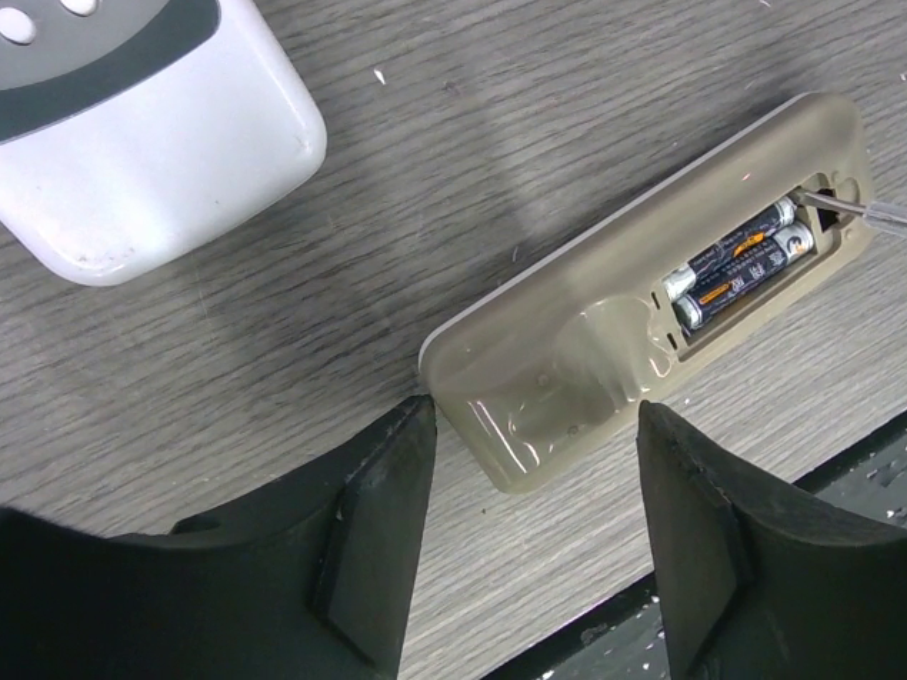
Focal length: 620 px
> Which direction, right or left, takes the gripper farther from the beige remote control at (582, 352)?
Left
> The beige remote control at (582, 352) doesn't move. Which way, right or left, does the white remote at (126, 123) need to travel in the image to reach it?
Right
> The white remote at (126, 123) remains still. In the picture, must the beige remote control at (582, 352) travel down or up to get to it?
Up
